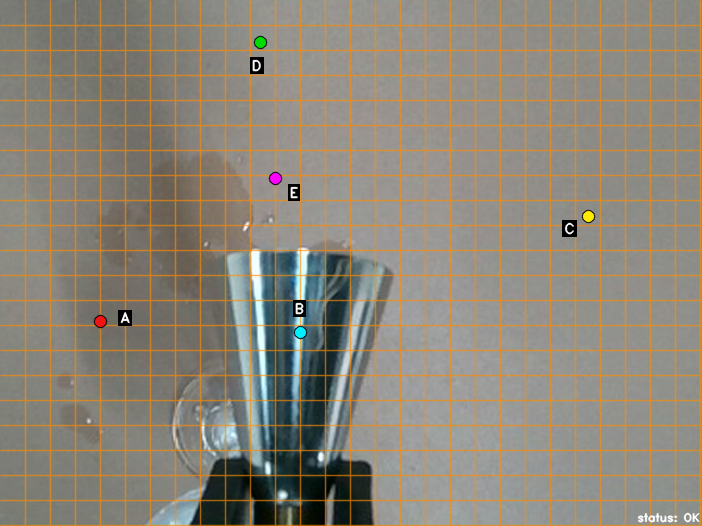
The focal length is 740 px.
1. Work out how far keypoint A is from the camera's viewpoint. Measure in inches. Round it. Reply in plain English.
13 inches or so.
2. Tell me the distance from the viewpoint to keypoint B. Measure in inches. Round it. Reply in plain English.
I'd estimate 5 inches.
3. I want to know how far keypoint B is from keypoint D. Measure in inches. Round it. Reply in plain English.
Somewhere around 9 inches.
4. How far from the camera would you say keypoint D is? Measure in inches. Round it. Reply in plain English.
Depth: 13 inches.
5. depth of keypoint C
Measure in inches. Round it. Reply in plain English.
Roughly 14 inches from the viewpoint.
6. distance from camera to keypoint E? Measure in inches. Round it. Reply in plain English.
Approximately 13 inches.
